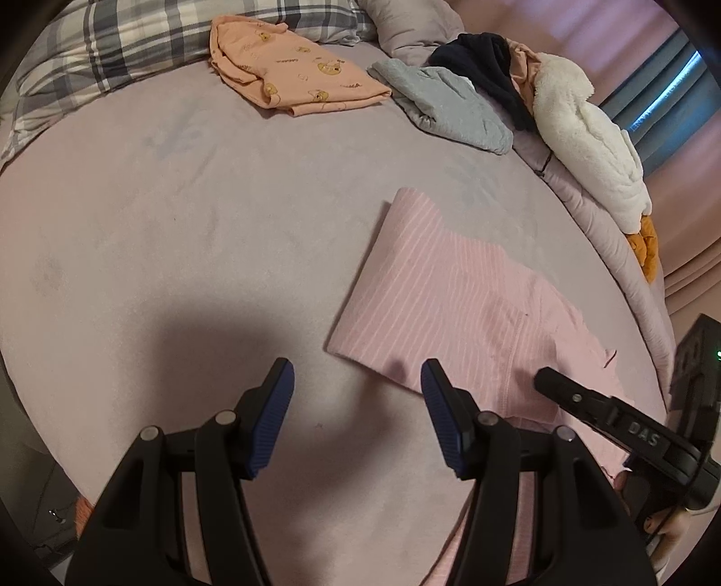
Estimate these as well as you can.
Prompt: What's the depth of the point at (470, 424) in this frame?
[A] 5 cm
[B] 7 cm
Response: B

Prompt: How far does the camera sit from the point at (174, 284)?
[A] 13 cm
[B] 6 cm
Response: A

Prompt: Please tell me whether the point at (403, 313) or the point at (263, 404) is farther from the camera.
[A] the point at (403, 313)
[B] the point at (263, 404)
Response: A

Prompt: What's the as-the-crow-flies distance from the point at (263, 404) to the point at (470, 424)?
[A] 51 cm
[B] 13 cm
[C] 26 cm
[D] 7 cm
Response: D

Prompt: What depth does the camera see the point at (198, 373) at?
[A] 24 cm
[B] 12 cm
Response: B

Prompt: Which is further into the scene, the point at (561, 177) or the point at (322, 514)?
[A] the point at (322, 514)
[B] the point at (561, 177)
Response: B

